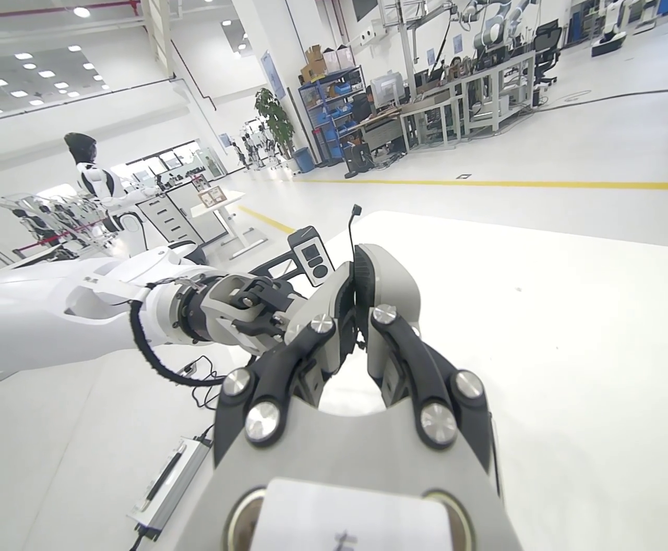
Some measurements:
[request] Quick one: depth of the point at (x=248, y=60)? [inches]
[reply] 216.3 inches
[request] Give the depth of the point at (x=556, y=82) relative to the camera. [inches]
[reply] 163.0 inches
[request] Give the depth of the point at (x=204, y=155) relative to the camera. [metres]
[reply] 5.641 metres
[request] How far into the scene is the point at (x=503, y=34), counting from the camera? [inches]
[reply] 117.0 inches
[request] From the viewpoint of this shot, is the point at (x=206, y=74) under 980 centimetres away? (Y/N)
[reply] Y
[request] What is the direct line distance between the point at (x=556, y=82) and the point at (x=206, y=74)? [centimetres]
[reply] 709.0 centimetres
